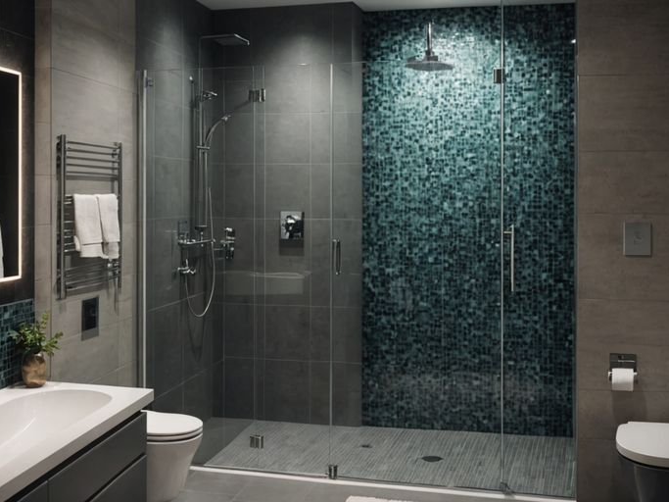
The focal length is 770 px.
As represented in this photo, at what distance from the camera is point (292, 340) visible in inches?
157

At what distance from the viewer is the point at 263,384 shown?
399 cm

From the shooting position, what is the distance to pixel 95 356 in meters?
3.76

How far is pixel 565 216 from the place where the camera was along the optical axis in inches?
145

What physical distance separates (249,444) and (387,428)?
730 millimetres

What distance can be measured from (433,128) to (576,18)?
0.80 metres

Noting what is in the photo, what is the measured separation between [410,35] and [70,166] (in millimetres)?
2449

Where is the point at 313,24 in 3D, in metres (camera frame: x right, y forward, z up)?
(-0.13, 4.89, 1.44)

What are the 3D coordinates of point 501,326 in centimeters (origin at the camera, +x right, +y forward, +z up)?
(80, 377, -37)

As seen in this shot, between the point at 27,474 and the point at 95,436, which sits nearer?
the point at 27,474

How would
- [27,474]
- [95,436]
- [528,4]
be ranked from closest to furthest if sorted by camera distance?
1. [27,474]
2. [95,436]
3. [528,4]

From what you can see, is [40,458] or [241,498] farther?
[241,498]

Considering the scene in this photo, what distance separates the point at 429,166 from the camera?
12.6ft

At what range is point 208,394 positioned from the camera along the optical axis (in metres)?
4.03

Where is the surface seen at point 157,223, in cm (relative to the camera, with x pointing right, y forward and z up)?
(-95, 407, 15)

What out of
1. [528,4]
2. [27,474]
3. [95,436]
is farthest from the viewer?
[528,4]

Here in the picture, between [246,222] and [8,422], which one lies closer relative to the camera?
[8,422]

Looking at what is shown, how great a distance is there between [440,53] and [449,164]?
553 mm

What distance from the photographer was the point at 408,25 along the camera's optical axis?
4971 mm

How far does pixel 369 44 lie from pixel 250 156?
1527 mm

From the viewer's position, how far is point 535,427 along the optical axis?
377 cm

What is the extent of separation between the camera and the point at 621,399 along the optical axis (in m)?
3.55

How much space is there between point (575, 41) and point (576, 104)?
28cm
